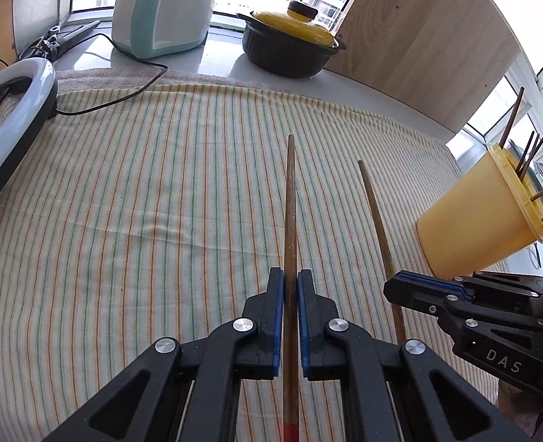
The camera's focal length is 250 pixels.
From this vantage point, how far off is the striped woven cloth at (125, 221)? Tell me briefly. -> It's 0.158 meters away.
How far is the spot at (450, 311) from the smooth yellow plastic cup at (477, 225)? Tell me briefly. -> Somewhere around 0.135 meters.
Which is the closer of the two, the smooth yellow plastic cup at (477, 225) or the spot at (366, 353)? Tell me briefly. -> Should be the spot at (366, 353).
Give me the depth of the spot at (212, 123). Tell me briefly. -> Roughly 0.235 meters from the viewpoint.
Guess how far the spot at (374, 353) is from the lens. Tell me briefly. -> It's about 0.062 meters away.
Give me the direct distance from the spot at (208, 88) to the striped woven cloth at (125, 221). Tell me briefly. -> Estimated: 0.187 meters.
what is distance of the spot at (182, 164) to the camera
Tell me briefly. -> About 0.199 meters.
